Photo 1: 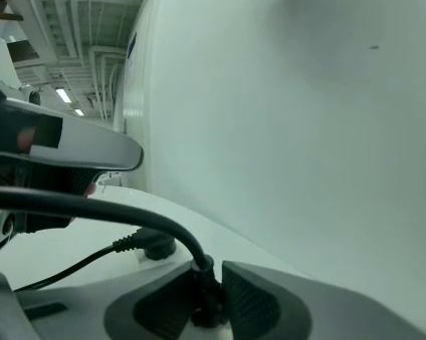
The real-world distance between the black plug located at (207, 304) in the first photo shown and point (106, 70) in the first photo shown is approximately 147in.
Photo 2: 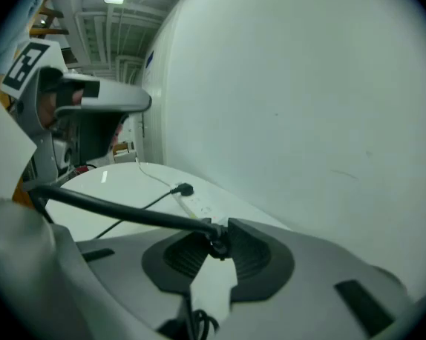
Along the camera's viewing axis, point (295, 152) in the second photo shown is 7in out.
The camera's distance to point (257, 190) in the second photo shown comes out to 11in.
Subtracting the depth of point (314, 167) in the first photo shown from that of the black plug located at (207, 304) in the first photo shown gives -2in.
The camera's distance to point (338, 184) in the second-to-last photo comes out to 5in.
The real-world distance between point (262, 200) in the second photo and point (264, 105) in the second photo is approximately 9in.
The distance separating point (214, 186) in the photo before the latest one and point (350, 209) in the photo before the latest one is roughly 9in.
